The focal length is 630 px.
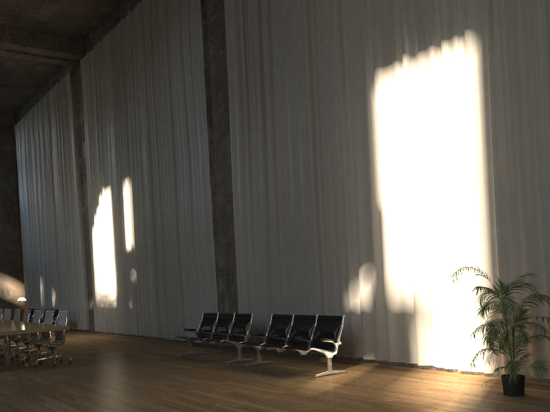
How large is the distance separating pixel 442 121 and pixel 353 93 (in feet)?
5.89

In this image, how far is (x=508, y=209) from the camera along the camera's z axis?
25.5 ft

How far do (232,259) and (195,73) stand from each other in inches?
167

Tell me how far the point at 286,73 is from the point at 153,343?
744cm

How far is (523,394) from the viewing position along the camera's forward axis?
21.9 ft

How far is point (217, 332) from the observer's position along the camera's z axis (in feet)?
36.5

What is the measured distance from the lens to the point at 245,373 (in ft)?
30.6

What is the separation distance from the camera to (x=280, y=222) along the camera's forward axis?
1160cm

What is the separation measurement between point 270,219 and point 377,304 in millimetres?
3200

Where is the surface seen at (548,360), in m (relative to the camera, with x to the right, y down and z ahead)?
(3.19, 1.80, 7.23)

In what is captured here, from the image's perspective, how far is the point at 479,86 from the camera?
325 inches

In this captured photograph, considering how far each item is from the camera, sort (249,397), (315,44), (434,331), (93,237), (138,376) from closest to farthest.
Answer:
(249,397), (434,331), (138,376), (315,44), (93,237)

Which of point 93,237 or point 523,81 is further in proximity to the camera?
point 93,237

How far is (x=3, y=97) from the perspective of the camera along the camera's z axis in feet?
84.7

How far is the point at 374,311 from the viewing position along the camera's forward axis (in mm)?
9480

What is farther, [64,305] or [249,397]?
[64,305]

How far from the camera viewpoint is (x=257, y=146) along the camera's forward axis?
1226 centimetres

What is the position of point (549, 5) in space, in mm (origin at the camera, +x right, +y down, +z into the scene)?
(3104, -2243, 7554)

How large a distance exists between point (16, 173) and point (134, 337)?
553 inches

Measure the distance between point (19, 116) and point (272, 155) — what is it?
1936 cm

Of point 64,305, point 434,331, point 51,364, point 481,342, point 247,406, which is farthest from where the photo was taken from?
point 64,305

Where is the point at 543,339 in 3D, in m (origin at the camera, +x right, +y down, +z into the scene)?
(2.85, 1.42, 6.62)

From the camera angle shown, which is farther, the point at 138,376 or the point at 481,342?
the point at 138,376
